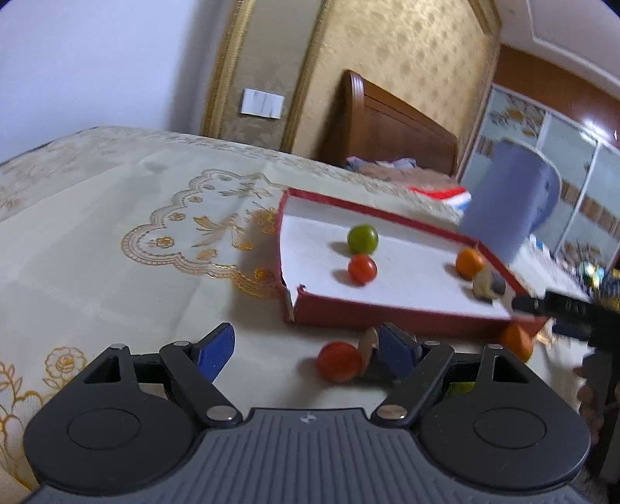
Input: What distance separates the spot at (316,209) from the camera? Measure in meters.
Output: approximately 0.35 meters
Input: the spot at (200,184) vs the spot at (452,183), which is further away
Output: the spot at (452,183)
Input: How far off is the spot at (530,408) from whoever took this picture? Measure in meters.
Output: approximately 0.05 meters
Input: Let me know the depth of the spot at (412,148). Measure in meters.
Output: approximately 1.69 meters
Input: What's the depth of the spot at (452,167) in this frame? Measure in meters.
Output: approximately 2.37 meters
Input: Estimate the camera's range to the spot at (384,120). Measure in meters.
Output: approximately 1.38 meters
